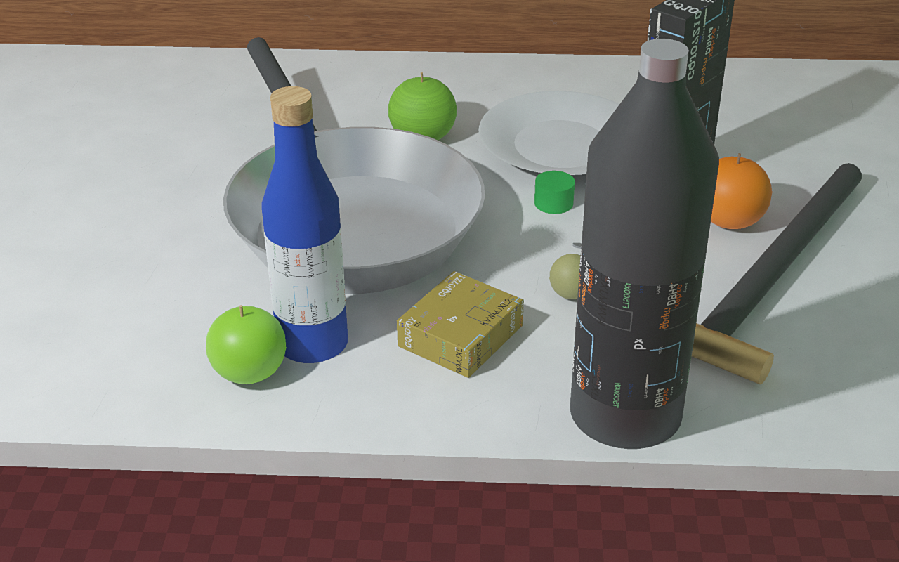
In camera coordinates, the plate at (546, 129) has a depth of 1337 millimeters.
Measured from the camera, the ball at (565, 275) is 1084 millimeters away.
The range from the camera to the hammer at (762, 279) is 1091 millimeters.
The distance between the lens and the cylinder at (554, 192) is 1201 millimeters.
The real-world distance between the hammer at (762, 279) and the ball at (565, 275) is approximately 170 millimeters.
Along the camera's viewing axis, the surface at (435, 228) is 1190 millimeters out.
